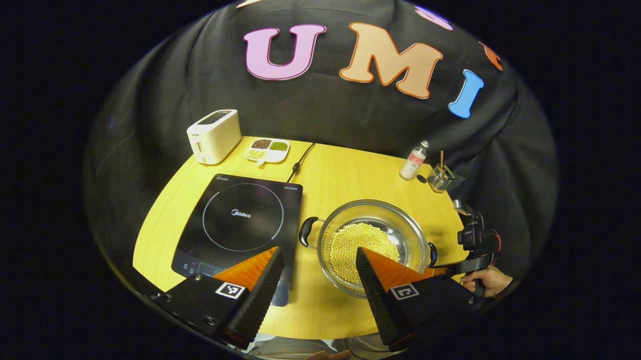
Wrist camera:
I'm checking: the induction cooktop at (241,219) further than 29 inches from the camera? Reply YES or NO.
NO
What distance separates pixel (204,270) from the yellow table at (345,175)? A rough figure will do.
~51 centimetres
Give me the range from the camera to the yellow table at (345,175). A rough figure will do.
That's 54 centimetres.
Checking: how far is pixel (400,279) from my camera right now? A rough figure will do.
It's 8 centimetres away.
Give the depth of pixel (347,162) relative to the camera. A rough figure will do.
I'd estimate 60 centimetres.
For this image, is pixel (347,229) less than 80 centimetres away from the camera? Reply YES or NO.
YES
